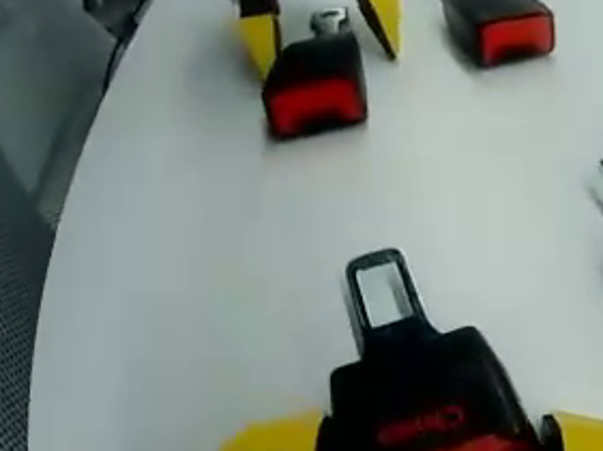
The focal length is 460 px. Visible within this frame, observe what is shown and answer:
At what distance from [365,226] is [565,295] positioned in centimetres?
8.7

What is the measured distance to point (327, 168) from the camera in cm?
22.3

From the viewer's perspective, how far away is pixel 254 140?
0.26 metres

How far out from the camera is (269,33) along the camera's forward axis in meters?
0.26

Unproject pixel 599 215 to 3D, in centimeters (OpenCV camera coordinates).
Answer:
(11.9, -0.4, 15.4)

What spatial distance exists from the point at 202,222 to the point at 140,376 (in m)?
0.08

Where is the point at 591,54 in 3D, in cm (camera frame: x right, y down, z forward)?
(17.1, -10.8, 22.3)

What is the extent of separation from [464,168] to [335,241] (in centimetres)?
6.7

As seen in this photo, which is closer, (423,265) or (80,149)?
(423,265)

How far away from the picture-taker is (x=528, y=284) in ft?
0.49

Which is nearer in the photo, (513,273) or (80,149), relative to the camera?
(513,273)

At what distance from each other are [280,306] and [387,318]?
2.06 inches

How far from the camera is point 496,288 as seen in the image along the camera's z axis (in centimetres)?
15.2

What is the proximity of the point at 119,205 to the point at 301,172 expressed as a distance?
0.395ft

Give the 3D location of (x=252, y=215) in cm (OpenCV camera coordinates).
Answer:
(-2.4, -0.5, 21.9)

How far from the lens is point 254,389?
0.16 m

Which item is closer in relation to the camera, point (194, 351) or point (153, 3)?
point (194, 351)

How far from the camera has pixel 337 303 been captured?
172 mm

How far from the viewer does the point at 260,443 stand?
93 mm

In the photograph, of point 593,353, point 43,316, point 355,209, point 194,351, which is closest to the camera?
point 593,353

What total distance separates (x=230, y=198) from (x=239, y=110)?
0.265 ft

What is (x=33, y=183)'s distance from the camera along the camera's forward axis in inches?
13.04

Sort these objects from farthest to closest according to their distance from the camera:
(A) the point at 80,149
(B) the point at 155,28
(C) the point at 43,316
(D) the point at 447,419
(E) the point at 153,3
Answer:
1. (E) the point at 153,3
2. (B) the point at 155,28
3. (A) the point at 80,149
4. (C) the point at 43,316
5. (D) the point at 447,419
